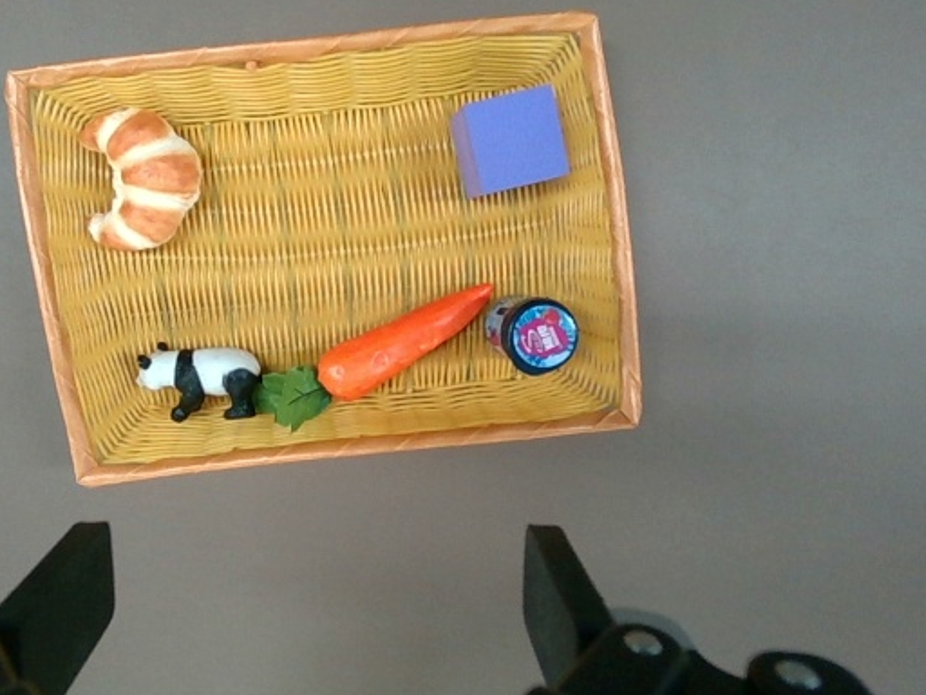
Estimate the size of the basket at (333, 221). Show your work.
True span ≈ 40.1 cm
Edge pixels: (37, 279), (625, 215)
Apparent span = √((625 − 37)² + (279 − 215)²) = 591 px
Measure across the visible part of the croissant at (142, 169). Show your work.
True span ≈ 9.7 cm
Edge pixels: (136, 108), (150, 247)
Apparent span = √((150 − 136)² + (247 − 108)²) = 140 px
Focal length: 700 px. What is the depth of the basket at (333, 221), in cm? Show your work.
Distance from the camera = focal length × true span ÷ apparent span = 700 × 40.1 ÷ 591 = 47.5 cm
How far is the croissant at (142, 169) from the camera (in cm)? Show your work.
Distance from the camera = focal length × true span ÷ apparent span = 700 × 9.7 ÷ 140 = 48.5 cm
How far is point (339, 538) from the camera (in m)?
0.55
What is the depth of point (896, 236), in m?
0.54
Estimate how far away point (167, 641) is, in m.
0.55
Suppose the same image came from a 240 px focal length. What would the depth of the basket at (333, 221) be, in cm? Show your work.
Distance from the camera = focal length × true span ÷ apparent span = 240 × 40.1 ÷ 591 = 16.3 cm
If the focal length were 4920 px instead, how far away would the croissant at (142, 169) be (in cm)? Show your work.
Distance from the camera = focal length × true span ÷ apparent span = 4920 × 9.7 ÷ 140 = 340.9 cm
